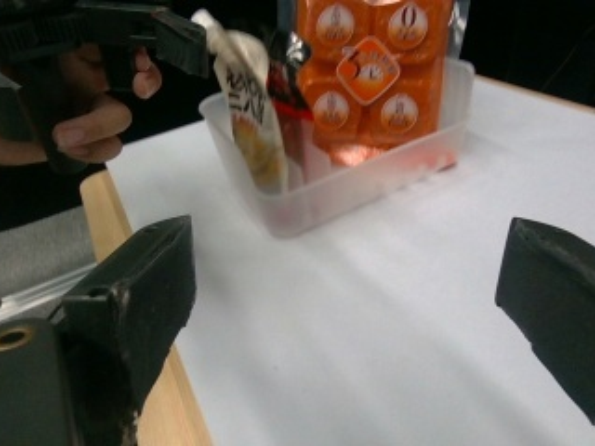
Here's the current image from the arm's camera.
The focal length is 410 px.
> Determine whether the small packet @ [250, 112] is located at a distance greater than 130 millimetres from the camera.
Yes.
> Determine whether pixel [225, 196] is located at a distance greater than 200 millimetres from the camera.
Yes.
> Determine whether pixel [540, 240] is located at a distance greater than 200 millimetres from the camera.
No.
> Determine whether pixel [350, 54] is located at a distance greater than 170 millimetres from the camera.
Yes.
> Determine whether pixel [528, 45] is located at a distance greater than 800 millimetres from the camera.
Yes.
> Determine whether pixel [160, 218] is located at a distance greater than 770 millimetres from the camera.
No.
